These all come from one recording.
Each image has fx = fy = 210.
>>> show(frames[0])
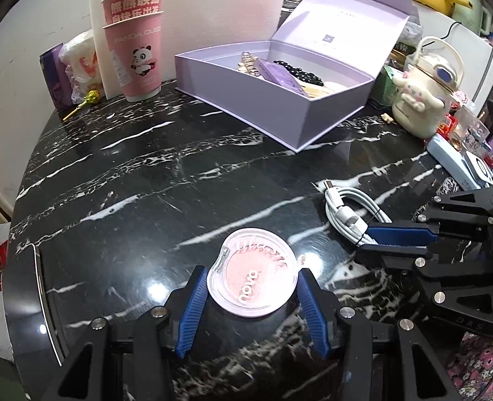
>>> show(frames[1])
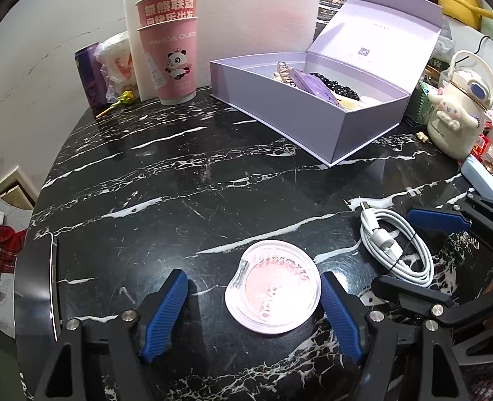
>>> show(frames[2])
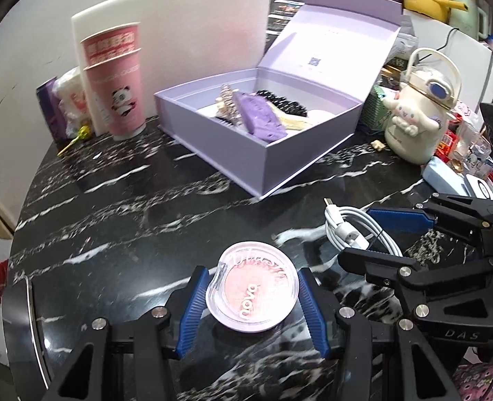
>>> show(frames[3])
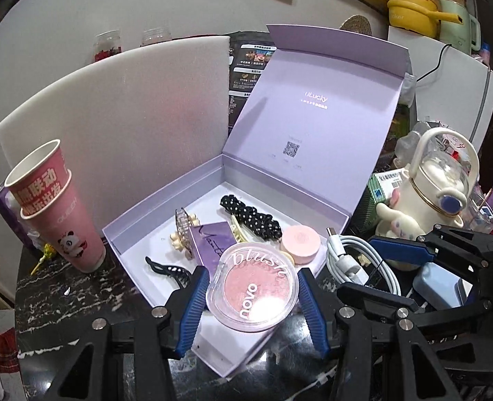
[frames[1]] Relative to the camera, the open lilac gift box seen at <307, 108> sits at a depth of 177 mm.
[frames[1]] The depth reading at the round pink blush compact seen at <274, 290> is 110 mm.
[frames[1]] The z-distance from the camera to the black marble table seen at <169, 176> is 180 mm.
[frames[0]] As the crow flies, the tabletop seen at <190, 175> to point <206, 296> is 101 mm.
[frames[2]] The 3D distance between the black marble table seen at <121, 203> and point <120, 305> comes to 108 mm.
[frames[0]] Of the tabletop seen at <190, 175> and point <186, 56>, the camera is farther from point <186, 56>.
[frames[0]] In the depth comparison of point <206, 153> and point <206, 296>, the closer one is point <206, 296>.
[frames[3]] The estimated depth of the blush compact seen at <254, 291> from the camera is 109 mm.
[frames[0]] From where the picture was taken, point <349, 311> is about 70 mm away.
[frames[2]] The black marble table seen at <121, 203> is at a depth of 195 mm.
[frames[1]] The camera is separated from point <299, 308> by 102 mm.
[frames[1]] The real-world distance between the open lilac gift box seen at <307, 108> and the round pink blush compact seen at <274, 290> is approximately 157 mm.
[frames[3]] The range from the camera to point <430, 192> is 162 mm.
